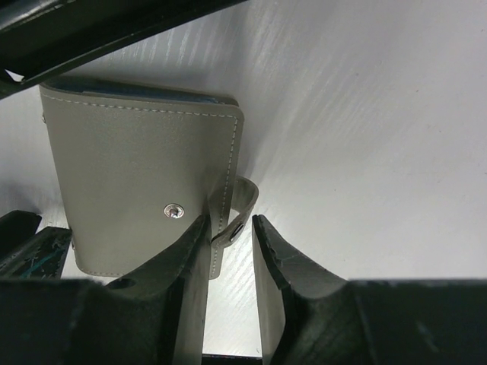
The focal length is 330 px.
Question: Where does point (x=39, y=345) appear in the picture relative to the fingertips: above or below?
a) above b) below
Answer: b)

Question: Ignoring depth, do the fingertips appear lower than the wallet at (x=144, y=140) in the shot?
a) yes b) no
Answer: a)

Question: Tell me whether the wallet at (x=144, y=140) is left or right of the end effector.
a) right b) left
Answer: b)

